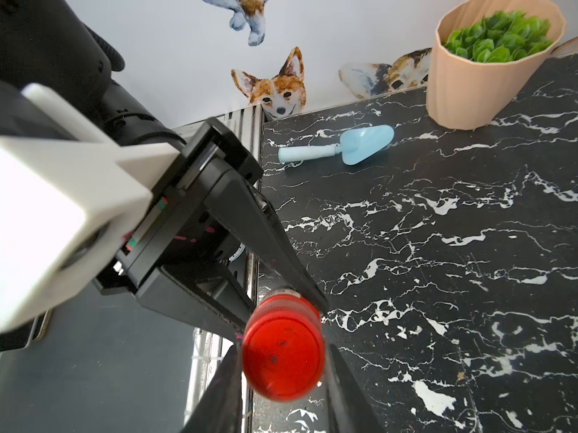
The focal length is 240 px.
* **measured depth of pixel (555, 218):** 0.315 m
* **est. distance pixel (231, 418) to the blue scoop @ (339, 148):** 0.419 m
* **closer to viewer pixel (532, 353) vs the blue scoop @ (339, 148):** pixel (532, 353)
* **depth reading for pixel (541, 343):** 0.271 m
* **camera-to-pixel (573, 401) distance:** 0.248 m
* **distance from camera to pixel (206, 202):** 0.112 m
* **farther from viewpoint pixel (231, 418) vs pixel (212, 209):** pixel (212, 209)
